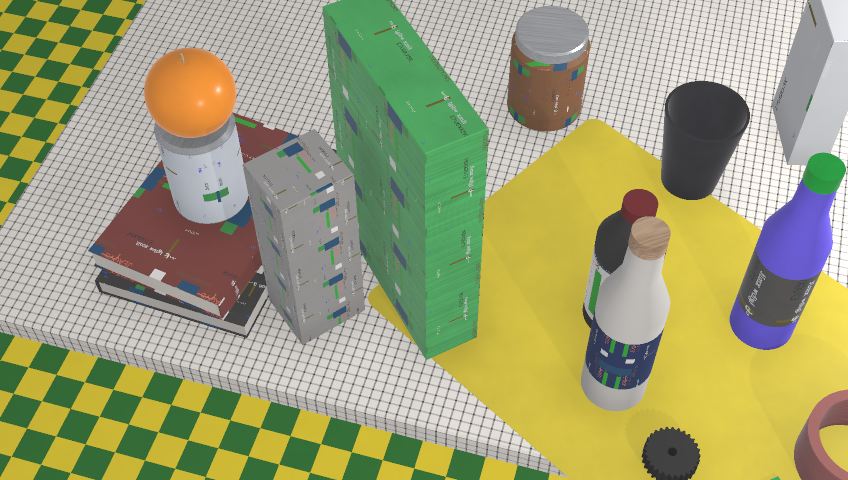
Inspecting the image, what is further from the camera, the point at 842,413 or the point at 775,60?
the point at 775,60

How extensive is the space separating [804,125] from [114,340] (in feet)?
2.37

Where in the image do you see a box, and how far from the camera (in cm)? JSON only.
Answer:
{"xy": [307, 234], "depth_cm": 97.8}

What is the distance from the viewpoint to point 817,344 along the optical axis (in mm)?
1096

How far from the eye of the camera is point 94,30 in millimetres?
2542

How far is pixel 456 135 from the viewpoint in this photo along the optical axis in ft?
2.83

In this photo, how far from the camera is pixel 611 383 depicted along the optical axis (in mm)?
1017

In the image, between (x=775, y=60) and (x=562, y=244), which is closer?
(x=562, y=244)

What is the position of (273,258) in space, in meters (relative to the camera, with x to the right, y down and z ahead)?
(-0.134, 0.017, 1.031)

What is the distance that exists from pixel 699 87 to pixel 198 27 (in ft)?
1.93

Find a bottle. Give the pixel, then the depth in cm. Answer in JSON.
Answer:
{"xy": [628, 321], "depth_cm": 94.0}

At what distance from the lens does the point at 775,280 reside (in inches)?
39.72

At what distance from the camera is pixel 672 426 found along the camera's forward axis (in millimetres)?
1044

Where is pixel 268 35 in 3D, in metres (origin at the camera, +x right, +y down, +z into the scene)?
(-0.183, -0.240, 1.355)

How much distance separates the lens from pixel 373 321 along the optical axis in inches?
43.86

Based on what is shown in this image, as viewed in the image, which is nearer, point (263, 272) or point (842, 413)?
point (842, 413)

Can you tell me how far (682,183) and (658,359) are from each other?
0.655 ft

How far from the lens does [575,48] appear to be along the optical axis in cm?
117.2

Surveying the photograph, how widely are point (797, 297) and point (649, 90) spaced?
1.181 ft
